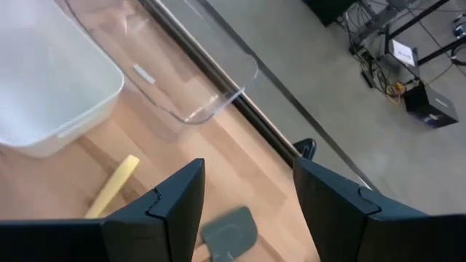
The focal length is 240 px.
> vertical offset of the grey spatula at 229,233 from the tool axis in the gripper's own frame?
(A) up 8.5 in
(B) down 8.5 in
B
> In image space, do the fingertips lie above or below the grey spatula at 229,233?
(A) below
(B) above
B
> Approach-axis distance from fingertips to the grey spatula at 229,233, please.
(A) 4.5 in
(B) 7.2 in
B
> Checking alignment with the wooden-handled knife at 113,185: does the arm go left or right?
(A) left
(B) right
A
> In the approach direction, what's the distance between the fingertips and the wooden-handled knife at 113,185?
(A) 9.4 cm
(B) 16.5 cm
B
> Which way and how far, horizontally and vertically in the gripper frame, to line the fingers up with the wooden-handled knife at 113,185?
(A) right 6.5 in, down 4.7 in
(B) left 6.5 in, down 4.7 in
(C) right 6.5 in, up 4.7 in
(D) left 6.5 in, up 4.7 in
B
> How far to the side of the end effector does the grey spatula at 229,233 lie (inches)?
Left 0.6 in
